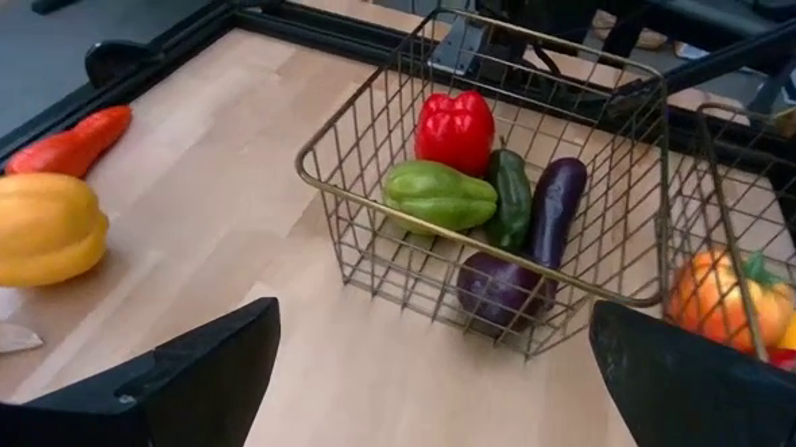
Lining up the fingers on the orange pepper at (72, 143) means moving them 291 mm to the left and 11 mm up.
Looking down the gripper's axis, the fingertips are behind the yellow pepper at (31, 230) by 170 mm.
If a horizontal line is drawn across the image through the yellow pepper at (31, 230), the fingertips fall below it.
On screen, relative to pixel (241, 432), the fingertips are higher.
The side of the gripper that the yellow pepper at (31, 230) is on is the left.
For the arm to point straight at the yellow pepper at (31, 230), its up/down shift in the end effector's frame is 30 mm down.
